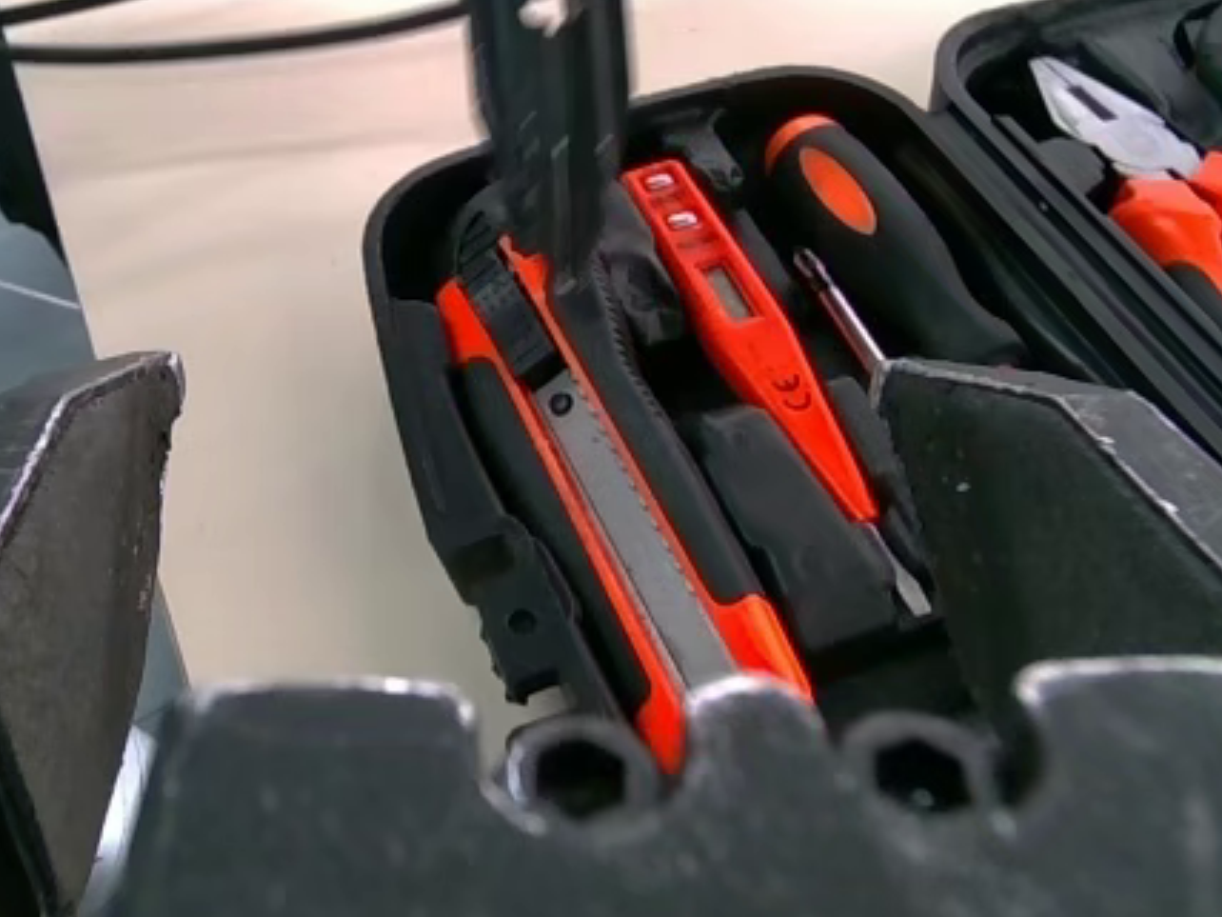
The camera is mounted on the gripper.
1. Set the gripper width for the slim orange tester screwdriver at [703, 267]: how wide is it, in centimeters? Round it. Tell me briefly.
The width across the slim orange tester screwdriver at [703, 267] works out to 2 centimetres.
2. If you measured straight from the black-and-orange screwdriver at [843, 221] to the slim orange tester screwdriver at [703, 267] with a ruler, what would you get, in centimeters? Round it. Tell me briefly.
The black-and-orange screwdriver at [843, 221] and the slim orange tester screwdriver at [703, 267] are 3 centimetres apart.
